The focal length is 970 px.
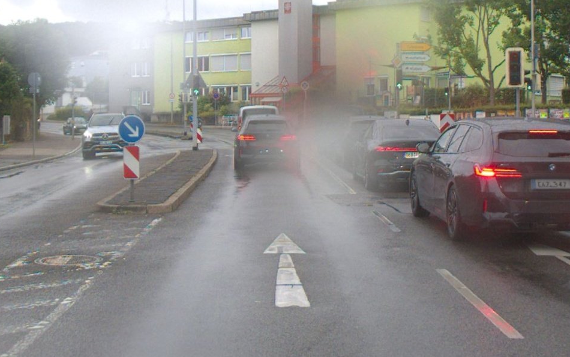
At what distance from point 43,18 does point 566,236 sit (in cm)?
6620

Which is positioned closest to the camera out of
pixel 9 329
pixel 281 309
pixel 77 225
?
pixel 9 329

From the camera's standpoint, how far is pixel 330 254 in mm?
10505

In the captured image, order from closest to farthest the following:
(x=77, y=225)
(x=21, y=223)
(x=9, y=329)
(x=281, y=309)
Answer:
(x=9, y=329) → (x=281, y=309) → (x=77, y=225) → (x=21, y=223)

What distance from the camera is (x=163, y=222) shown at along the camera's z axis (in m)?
13.5

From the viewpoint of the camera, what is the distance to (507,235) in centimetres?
1143

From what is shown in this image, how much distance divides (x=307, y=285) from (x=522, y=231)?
3585 millimetres

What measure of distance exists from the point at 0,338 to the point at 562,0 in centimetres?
6366

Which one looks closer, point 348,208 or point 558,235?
point 558,235

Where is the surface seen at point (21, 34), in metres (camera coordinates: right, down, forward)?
(-19.38, -10.09, 70.83)

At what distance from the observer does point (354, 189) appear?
19794 millimetres

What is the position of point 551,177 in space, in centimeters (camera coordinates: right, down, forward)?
(311, -1, 1132)

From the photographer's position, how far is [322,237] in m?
12.0

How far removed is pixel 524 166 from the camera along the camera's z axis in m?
11.3

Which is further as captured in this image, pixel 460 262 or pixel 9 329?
pixel 460 262

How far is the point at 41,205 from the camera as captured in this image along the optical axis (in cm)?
1517

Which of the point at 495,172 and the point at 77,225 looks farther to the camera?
the point at 77,225

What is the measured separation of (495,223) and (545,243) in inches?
26.1

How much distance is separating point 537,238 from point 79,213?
23.5 ft

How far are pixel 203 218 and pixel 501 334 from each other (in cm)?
477

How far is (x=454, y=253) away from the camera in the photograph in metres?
11.1

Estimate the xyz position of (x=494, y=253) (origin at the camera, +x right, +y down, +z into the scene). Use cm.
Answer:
(243, 82, 1134)

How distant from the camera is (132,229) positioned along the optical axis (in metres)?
12.6
